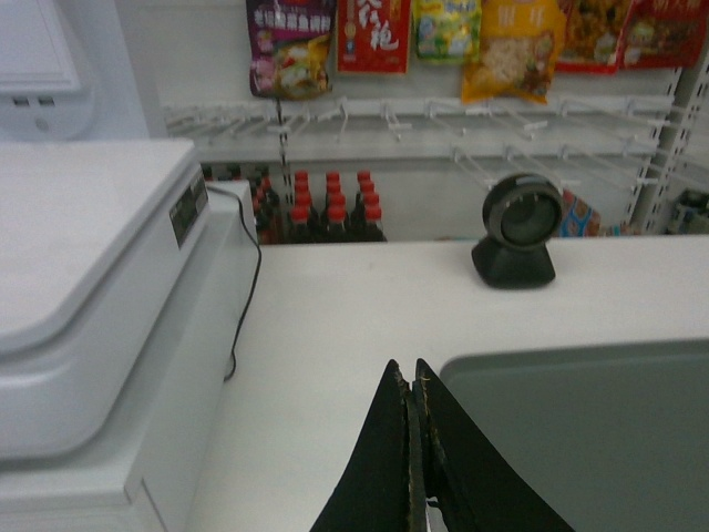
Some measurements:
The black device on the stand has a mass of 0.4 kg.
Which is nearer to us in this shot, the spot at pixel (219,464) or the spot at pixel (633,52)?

The spot at pixel (219,464)

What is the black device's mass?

The black device's mass is 0.4 kg.

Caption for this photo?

A robot gripper reaches over a white counter in front of shelves of snacks and bottles.

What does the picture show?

It shows a white counter with a grey mat or tray, a black device on a stand and a large white machine, with hanging snack packets and red-capped bottles behind and dark gripper fingers in front.

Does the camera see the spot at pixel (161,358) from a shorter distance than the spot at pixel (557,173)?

Yes

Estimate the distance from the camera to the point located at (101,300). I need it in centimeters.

23.0 cm

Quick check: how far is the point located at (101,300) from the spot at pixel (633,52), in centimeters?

108.4 cm

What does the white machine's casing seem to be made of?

It seems to be made of plastic.

